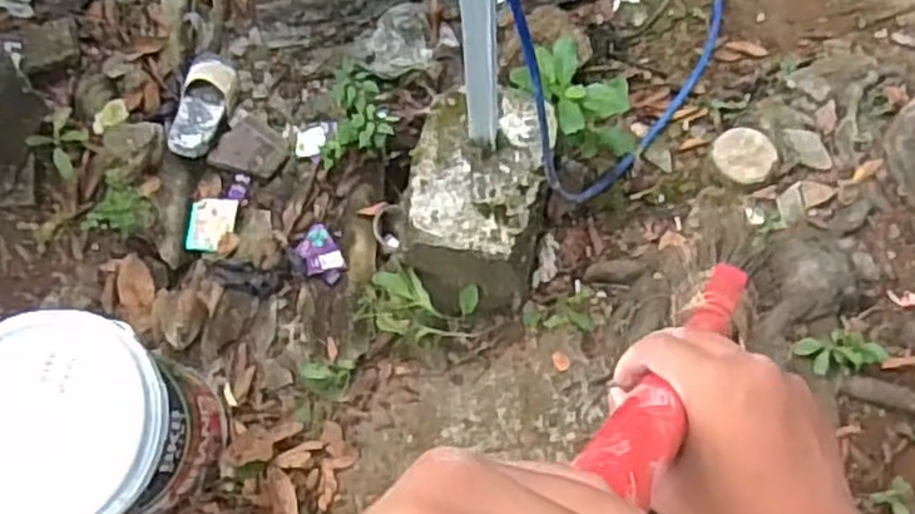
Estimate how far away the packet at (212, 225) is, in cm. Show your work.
Edge pixels: (188, 224), (235, 224)
Actual size ≈ 9.0 cm
Size in the image = 235 - 188 = 47 px
Focal length ≈ 860 px
Depth = focal length · actual size / size in the image = 860 · 9.0 / 47 = 164.7 cm
